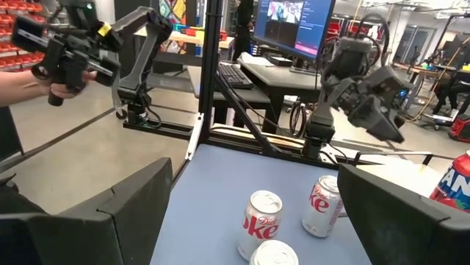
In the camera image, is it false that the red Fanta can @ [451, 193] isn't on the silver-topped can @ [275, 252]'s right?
yes

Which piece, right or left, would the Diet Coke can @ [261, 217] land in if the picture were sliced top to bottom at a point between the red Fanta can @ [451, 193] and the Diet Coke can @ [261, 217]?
left

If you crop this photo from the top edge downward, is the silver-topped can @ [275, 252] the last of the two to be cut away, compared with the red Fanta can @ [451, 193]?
yes

